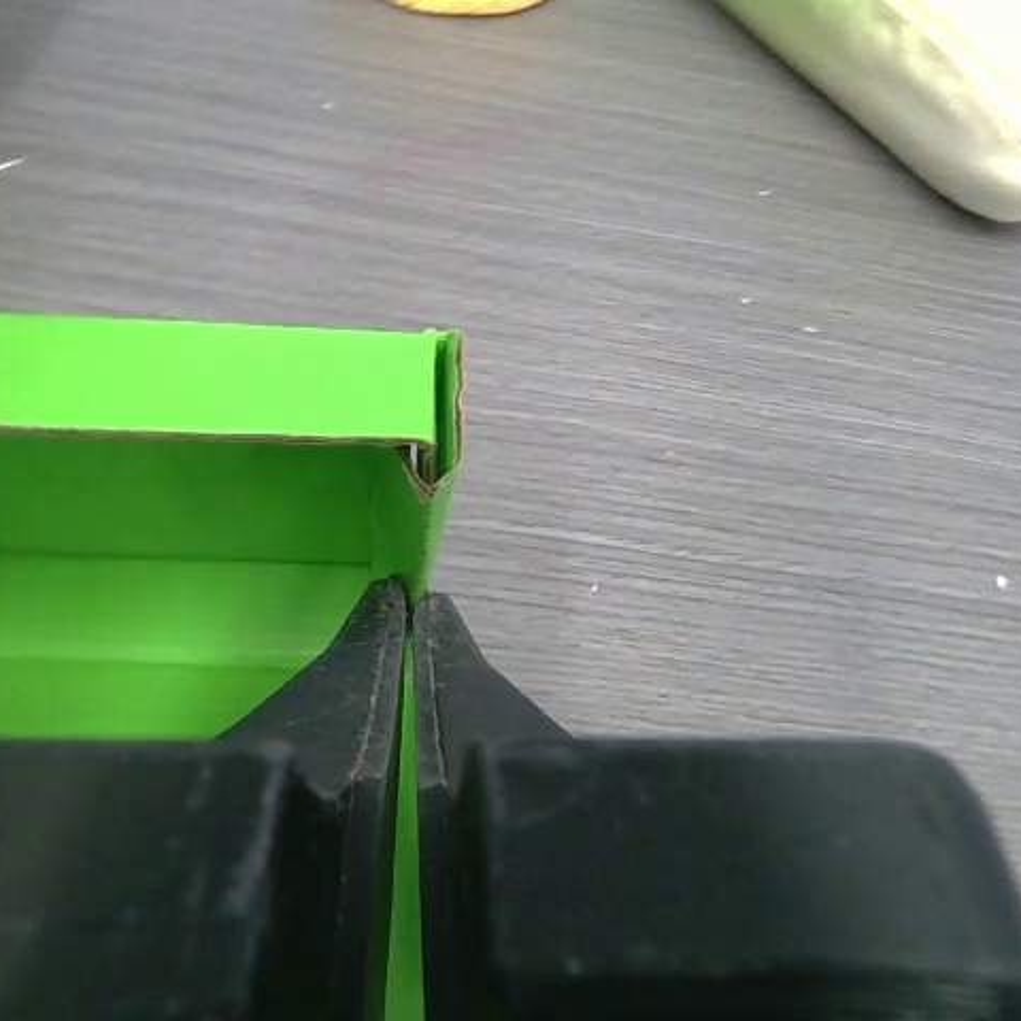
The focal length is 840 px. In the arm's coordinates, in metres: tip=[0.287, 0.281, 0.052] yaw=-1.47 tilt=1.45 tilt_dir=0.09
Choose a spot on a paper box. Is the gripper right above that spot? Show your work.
Paper box: pixel (24, 526)
Spot straight below the gripper: (406, 610)
Offset right in the image ≈ -0.077 m
Offset up in the image ≈ 0.022 m
Image right, in the arm's axes = (cos(yaw), sin(yaw)) = (cos(-1.47), sin(-1.47)) = (0.101, -0.995)
Image up, in the arm's axes = (-sin(yaw), cos(yaw)) = (0.995, 0.101)
Move = offset right * image right + offset up * image up = -0.077 * (0.101, -0.995) + 0.022 * (0.995, 0.101) = (0.014, 0.079) m
New position = tip + move = (0.287, 0.281) + (0.014, 0.079) = (0.301, 0.360) m
Distance to move = sqrt(0.014^2 + 0.079^2) = 0.080 m
Lined up (within 0.02 m)? 0.080 >= 0.02, so no
